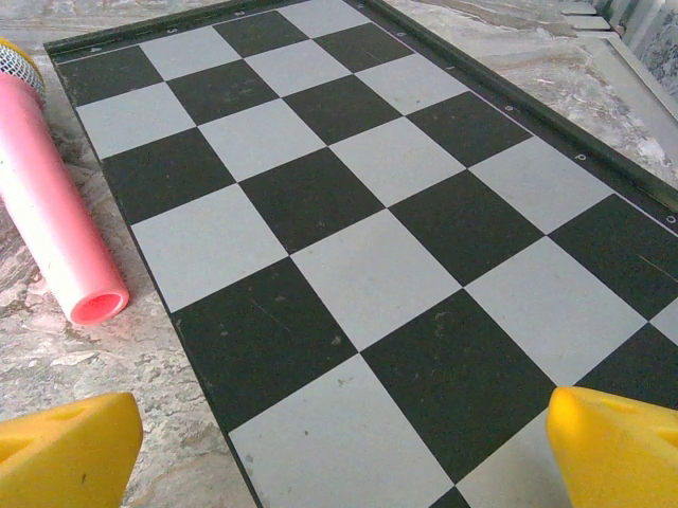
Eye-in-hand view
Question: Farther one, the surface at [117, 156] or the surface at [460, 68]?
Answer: the surface at [460, 68]

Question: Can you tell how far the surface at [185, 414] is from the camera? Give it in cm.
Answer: 14.3 cm

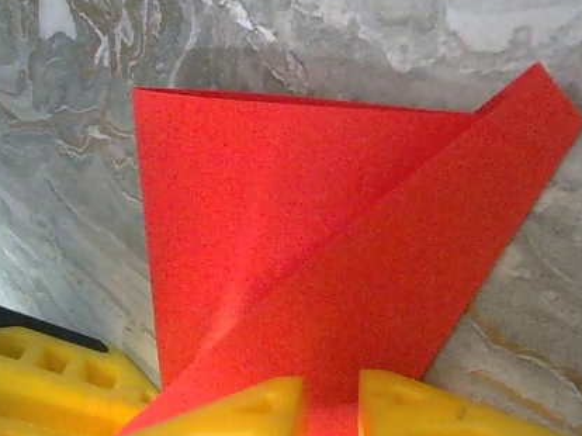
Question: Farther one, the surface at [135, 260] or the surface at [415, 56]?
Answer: the surface at [135, 260]

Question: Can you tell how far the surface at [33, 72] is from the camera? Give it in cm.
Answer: 17.3 cm

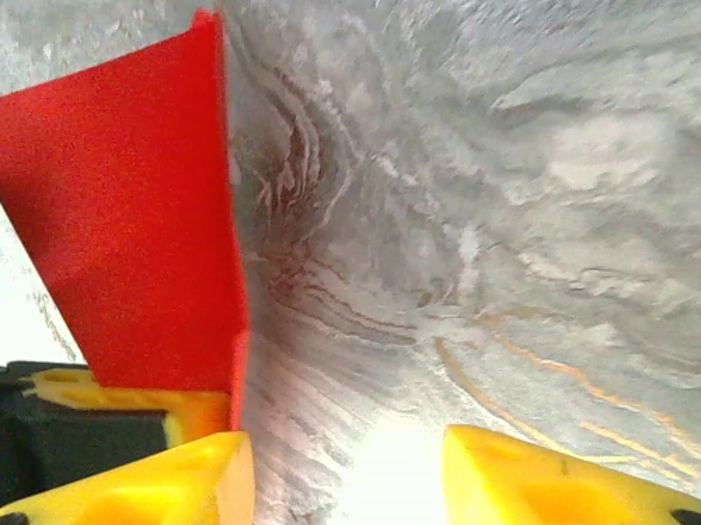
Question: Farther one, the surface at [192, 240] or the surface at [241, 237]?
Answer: the surface at [241, 237]

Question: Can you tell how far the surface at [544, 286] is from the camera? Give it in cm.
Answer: 12.3 cm

